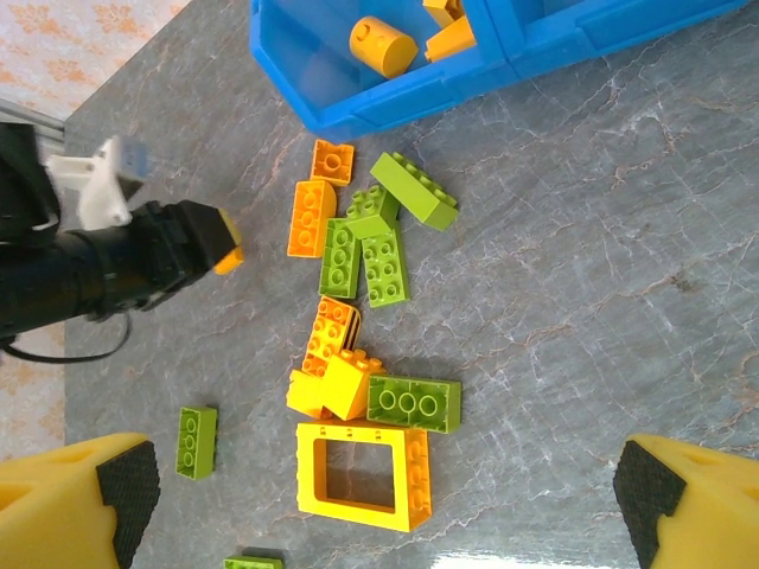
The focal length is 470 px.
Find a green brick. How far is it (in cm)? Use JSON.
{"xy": [413, 403], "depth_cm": 32.4}
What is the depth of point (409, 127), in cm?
36.5
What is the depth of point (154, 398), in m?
0.52
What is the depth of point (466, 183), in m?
0.33
